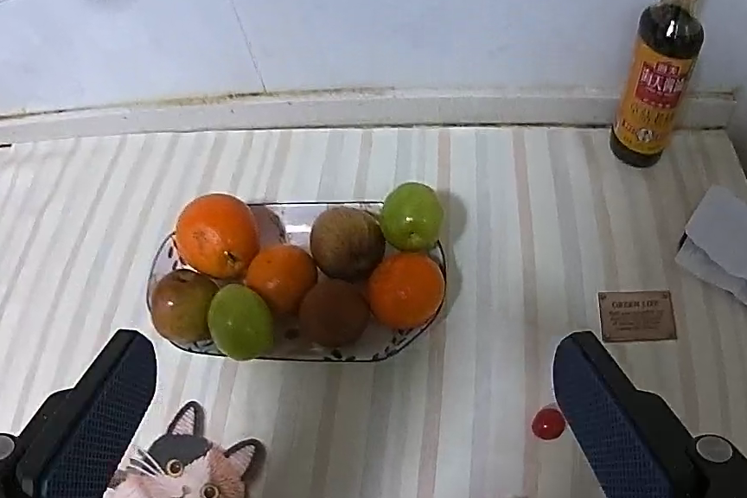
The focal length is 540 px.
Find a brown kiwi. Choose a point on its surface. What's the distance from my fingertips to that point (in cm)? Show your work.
Where the fingertips would meet: pixel (357, 337), depth ≈ 12.9 cm
Brown kiwi: pixel (348, 243), depth ≈ 43.7 cm
Ahead = object depth − fingertip depth = 43.7 − 12.9 = 30.8 cm
Right of the fingertips ≈ -0.4 cm
Down from the fingertips ≈ 0.7 cm
Distance = √(ahead² + right² + down²) = √(30.8² + (-0.4)² + 0.7²) = 30.8 cm
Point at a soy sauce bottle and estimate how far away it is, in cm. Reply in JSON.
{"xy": [670, 32], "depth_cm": 38.7}
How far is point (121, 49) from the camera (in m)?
0.554
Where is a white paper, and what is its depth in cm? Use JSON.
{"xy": [737, 251], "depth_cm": 40.9}
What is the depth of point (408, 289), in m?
0.405
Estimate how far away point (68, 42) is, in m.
0.546
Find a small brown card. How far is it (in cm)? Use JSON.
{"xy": [632, 317], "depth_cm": 41.9}
